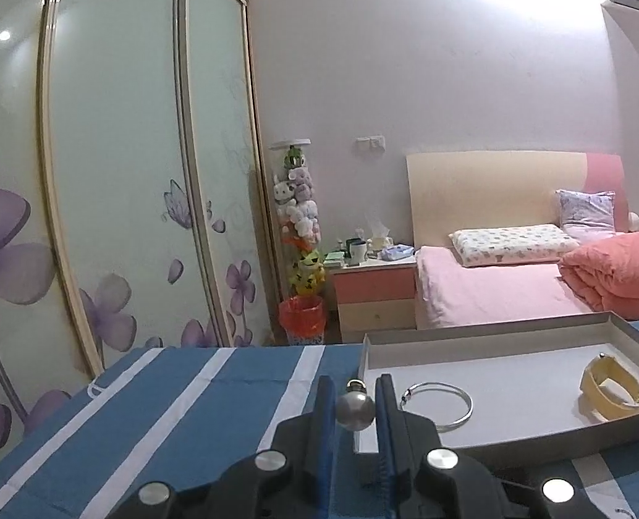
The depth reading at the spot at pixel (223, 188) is 179 cm.
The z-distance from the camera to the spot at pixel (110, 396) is 41 cm.
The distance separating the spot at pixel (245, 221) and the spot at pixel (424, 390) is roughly 178 cm.
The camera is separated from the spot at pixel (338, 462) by 27 cm.
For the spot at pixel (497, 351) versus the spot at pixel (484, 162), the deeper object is the spot at pixel (484, 162).
